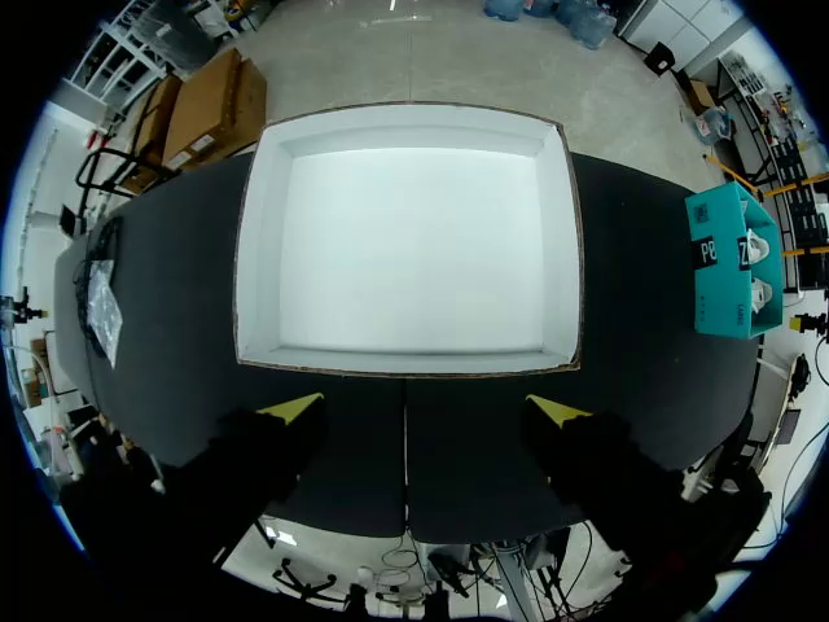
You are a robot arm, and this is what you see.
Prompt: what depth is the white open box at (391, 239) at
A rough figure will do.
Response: 35 centimetres.

